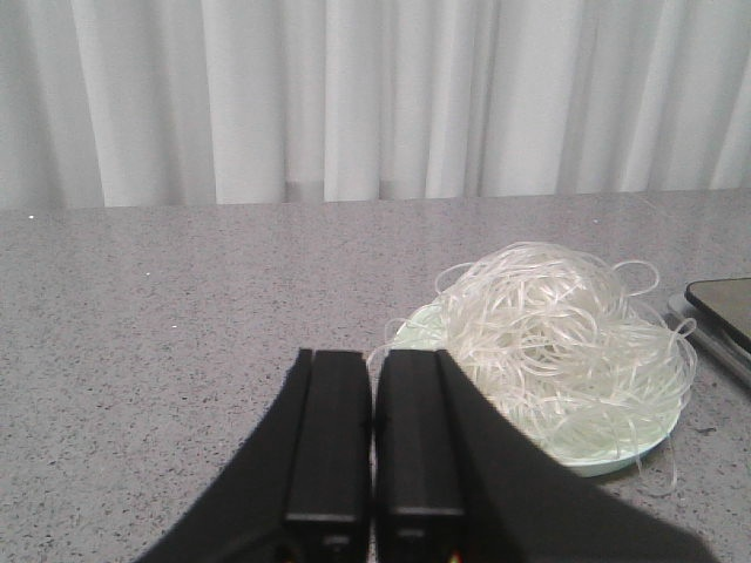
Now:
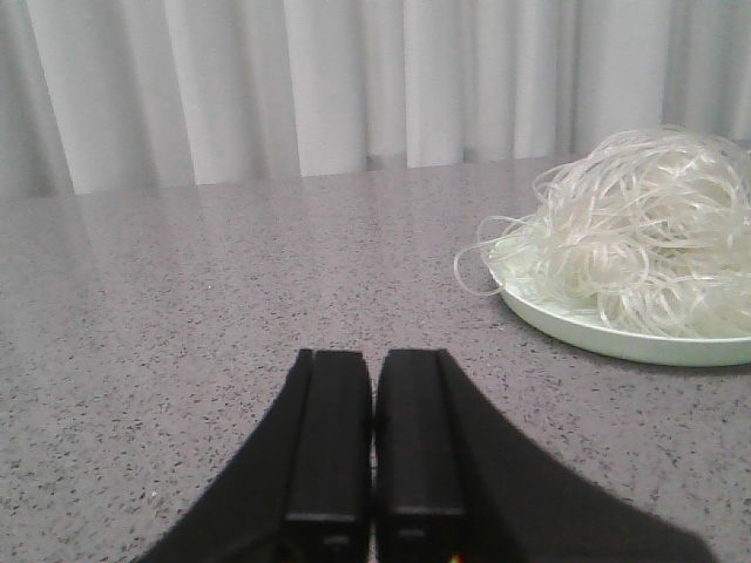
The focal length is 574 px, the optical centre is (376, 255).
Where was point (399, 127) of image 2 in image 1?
[318, 157]
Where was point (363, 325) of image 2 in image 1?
hidden
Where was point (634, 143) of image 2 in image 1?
[522, 262]
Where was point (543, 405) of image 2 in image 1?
hidden
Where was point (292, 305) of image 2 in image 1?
[204, 384]
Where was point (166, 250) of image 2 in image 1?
[72, 298]
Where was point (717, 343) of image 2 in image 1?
[572, 464]
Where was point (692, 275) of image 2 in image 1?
[558, 395]
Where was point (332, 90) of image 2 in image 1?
[253, 120]
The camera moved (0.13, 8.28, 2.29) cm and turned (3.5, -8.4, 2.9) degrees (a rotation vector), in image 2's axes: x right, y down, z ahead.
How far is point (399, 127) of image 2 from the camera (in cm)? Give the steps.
Same point in image 1: (318, 157)
Lens distortion: small
Corrected for the turn = (318, 157) rotated by (-3.5, 8.4, -2.9) degrees = (399, 194)
Parallax in y = 194 - 127 = 67 px
Pixels from centre = 194 - 255 = -61 px
Depth = (focal length * move down - pixels from centre * move ahead) / parallax = (574 * 8.28 - (-61) * 2.29) / 67 = (4752.72 - (-139.69)) / 67 = 4892.41 / 67 = 73.0 cm
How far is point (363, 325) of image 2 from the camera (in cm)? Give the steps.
Same point in image 1: hidden, so can't triangulate
Depth by eye ≈ 34.0 cm
